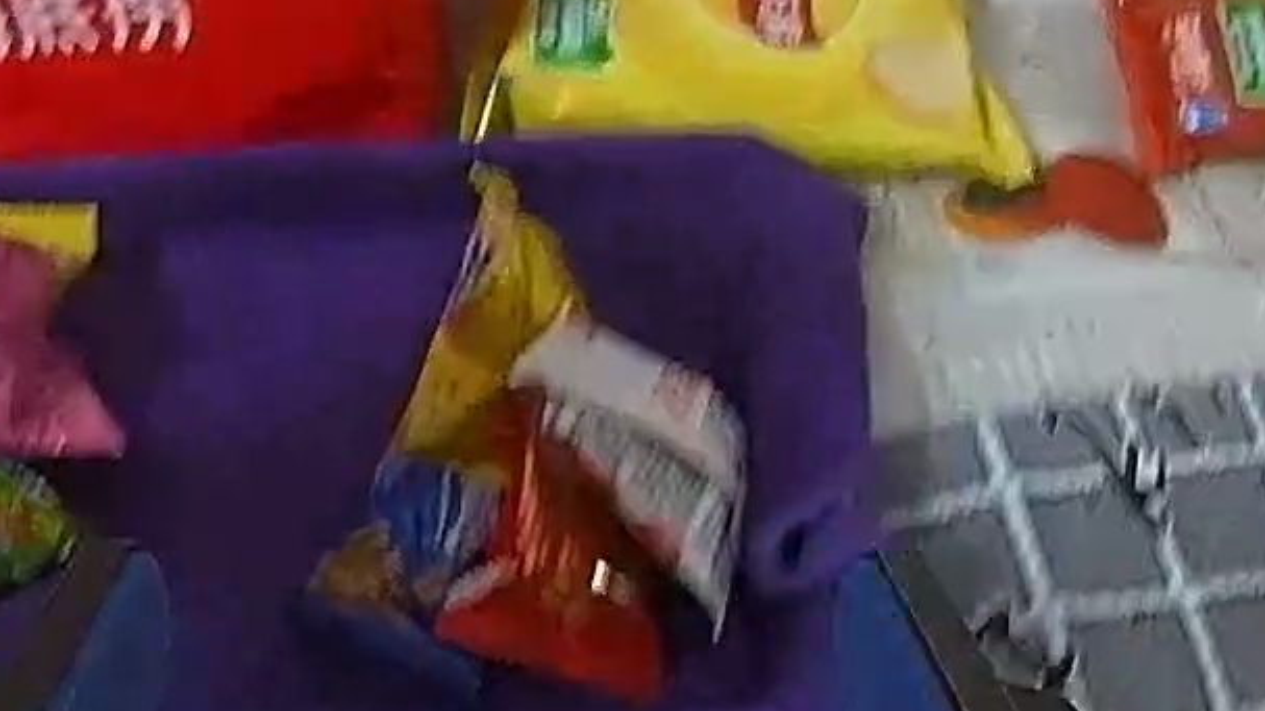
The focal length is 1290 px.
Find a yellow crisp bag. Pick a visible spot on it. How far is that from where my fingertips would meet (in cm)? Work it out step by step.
Where the fingertips would meet: at (511, 592), depth ~ 12.9 cm
Yellow crisp bag: at (828, 44), depth ~ 42.1 cm
Forward = object depth - fingertip depth = 42.1 - 12.9 = 29.2 cm
Right of the fingertips ~ 10.9 cm
Down from the fingertips ~ -10.1 cm
Total distance = sqrt(forward**2 + right**2 + down**2) = sqrt(29.2**2 + 10.9**2 + (-10.1)**2) = 32.8 cm
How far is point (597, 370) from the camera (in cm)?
31.0
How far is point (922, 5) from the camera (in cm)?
43.6
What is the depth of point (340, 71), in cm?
39.2
